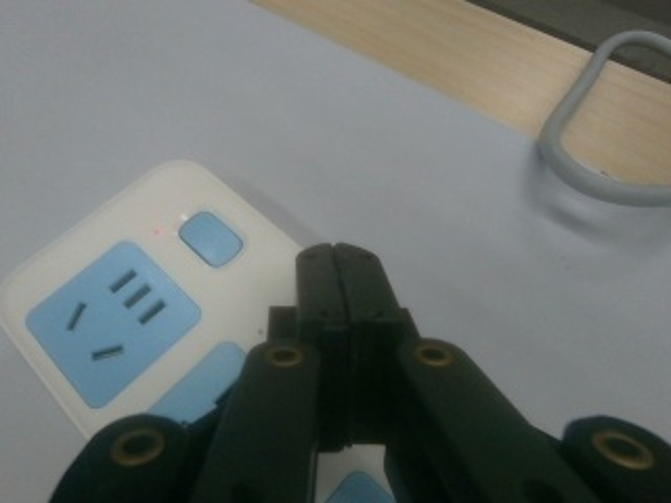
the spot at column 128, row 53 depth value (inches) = 7.8
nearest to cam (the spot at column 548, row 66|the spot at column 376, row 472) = spot at column 376, row 472
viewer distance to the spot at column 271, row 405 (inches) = 2.4
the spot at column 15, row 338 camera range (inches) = 4.2
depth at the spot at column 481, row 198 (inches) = 6.9
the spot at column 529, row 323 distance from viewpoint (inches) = 6.0
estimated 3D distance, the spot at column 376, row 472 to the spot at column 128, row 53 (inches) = 8.0
